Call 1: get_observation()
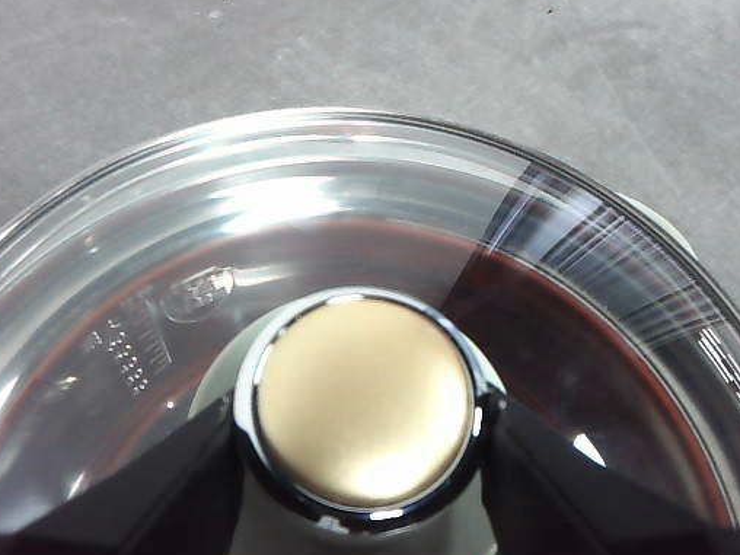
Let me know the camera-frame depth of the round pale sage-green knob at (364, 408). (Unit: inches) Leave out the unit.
4.3
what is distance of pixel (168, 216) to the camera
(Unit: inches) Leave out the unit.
7.7
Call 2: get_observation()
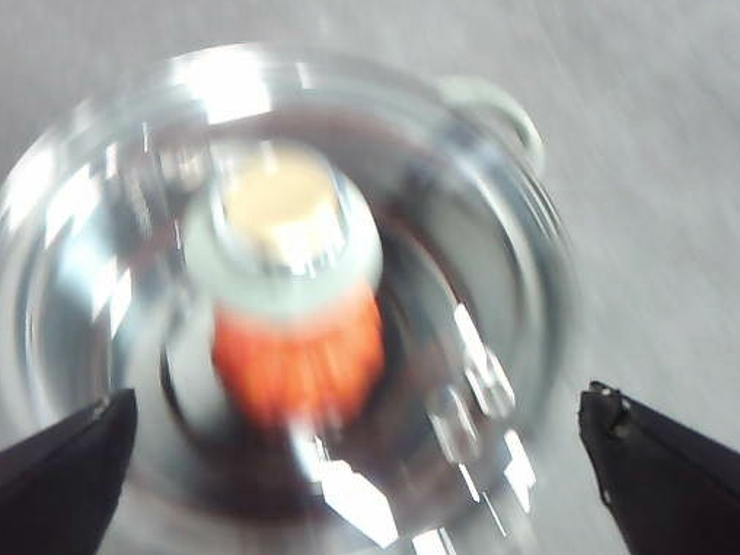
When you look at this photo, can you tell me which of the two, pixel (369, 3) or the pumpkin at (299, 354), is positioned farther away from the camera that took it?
pixel (369, 3)
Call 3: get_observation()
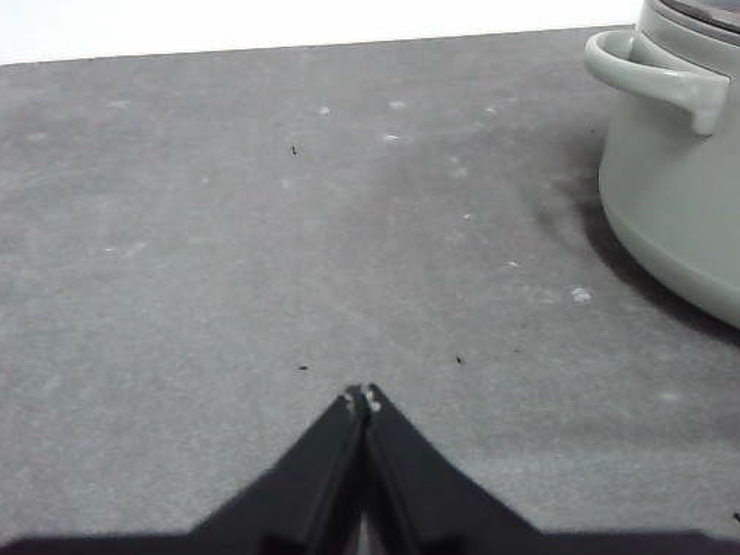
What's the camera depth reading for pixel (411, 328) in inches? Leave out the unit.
13.0
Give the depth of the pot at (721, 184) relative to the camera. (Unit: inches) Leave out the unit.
11.1
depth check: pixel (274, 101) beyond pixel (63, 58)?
No
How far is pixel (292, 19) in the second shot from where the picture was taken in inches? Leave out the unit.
20.3
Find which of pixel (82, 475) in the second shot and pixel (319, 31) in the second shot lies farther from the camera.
pixel (319, 31) in the second shot
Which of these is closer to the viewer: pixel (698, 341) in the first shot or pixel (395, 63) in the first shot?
pixel (698, 341) in the first shot
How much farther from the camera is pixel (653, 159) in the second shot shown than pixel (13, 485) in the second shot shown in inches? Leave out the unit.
15.7
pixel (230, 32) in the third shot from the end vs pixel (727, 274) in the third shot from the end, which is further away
pixel (230, 32) in the third shot from the end
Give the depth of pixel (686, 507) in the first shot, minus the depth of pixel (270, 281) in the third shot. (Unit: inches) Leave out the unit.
-7.2
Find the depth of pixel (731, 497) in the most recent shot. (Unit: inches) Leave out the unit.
9.7
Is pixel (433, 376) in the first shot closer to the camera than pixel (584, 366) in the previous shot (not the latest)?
Yes
